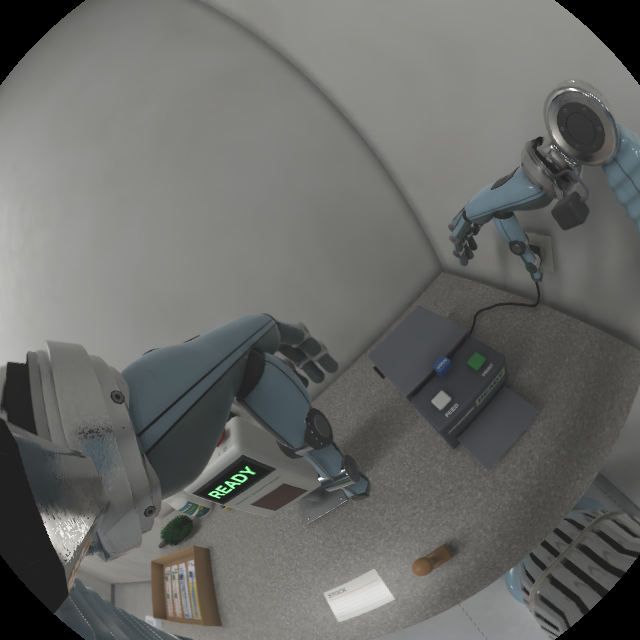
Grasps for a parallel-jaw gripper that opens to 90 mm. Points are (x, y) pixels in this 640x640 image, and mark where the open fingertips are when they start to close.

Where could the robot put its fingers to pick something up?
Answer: [[418, 551], [435, 576]]

